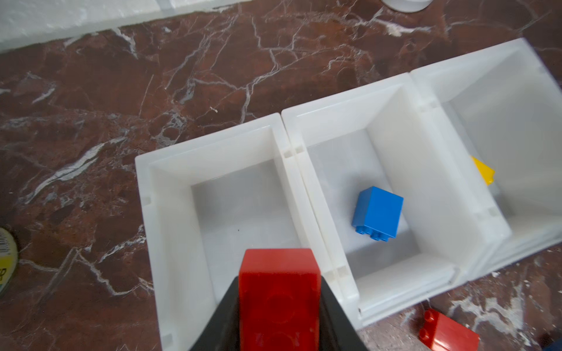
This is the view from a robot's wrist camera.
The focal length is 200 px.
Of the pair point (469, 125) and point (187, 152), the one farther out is point (469, 125).
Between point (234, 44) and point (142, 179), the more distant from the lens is point (234, 44).
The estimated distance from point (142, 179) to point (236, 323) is 13 centimetres.
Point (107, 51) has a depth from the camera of 27 centimetres.
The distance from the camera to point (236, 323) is 7 centimetres.
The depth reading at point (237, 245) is 21 centimetres.
